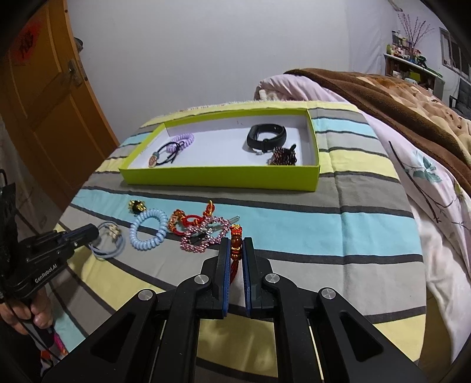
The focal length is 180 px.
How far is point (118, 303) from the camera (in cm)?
13.3
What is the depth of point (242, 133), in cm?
28.8
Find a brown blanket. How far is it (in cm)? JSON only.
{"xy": [370, 99], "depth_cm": 38.3}
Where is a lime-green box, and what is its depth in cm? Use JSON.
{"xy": [218, 158], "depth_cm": 25.2}
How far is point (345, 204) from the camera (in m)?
0.158
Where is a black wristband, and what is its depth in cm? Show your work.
Pixel: (265, 145)
Endpoints: (246, 138), (286, 138)
Apparent size = 286 − 246 = 40 px
Physical size ≈ 5.5 cm
Depth = focal length × physical size ÷ apparent size = 180 × 5.5 ÷ 40 = 24.8 cm
